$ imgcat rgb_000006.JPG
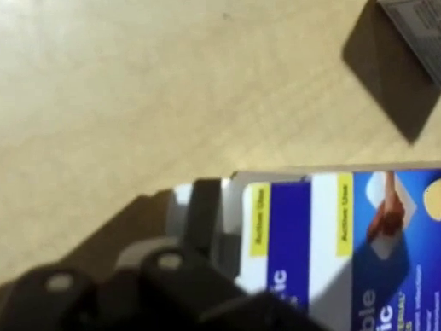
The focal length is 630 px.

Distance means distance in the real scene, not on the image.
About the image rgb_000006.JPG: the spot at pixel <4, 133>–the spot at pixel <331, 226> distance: 8.3 cm
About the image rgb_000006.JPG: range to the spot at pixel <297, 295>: 15.7 cm
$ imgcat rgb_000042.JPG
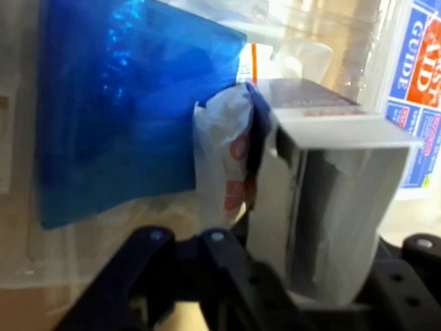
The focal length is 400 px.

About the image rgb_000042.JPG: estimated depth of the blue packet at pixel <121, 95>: 16.0 cm
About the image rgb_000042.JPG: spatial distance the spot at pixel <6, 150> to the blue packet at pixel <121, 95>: 4.7 cm
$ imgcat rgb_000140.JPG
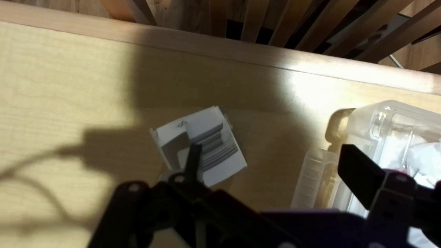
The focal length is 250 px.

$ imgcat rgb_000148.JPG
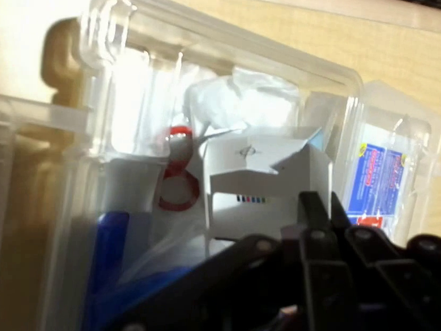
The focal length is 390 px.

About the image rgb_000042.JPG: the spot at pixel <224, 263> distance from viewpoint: 10.6 cm
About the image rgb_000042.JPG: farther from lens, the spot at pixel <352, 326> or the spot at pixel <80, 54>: the spot at pixel <80, 54>
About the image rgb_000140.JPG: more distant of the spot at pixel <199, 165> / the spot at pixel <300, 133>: the spot at pixel <300, 133>
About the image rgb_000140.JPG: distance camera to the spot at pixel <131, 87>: 26.8 cm
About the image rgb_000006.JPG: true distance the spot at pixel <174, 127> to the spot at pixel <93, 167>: 2.6 cm
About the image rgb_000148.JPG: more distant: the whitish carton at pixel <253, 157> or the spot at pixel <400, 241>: the spot at pixel <400, 241>
